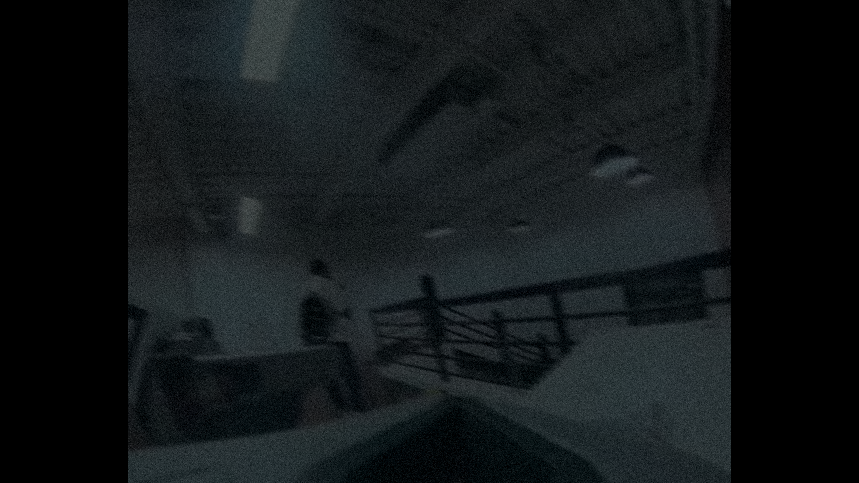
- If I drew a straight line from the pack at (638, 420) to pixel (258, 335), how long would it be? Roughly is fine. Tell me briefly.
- Approximately 4.8 m.
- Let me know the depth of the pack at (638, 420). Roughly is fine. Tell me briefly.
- Somewhere near 0.3 m.
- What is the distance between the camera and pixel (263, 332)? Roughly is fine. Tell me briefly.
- The depth is 3.8 m.
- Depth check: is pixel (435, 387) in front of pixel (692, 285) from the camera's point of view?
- yes
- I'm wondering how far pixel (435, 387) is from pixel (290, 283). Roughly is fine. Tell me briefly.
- approx 3.1 m
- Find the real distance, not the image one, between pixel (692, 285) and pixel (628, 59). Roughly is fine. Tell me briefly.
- Best guess: 5.4 m.
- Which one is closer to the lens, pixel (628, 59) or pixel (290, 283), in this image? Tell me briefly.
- Should be pixel (628, 59).
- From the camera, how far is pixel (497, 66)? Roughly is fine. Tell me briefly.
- 1.8 m, roughly.
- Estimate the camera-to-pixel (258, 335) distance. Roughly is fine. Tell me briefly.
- Roughly 3.7 m from the viewpoint.
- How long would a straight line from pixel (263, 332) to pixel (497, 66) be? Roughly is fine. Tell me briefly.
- My estimate is 4.7 m.
